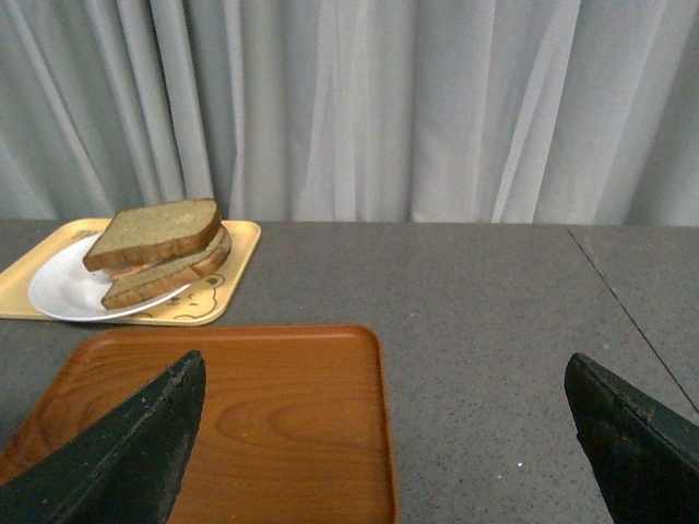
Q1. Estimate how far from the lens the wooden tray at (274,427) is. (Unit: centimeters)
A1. 36.5 cm

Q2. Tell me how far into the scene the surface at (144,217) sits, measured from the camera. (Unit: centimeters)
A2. 52.0 cm

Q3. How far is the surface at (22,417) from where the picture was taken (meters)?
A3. 0.379 m

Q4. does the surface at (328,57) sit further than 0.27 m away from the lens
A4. yes

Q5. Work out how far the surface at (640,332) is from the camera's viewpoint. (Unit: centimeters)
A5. 46.2 cm

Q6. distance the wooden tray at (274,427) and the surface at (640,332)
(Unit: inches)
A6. 15.5 in

